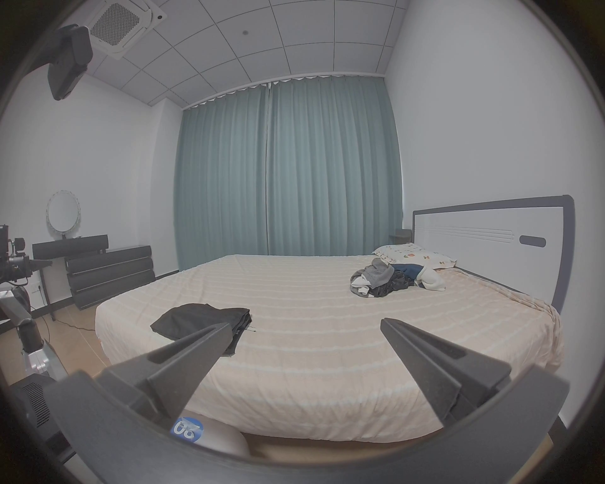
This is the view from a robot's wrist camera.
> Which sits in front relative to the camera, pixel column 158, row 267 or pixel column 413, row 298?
pixel column 413, row 298
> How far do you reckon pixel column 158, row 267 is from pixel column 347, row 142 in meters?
3.11
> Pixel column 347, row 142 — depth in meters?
1.78
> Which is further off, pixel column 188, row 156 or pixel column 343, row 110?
pixel column 188, row 156
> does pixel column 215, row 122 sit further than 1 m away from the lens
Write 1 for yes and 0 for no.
1
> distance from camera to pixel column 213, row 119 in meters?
1.97
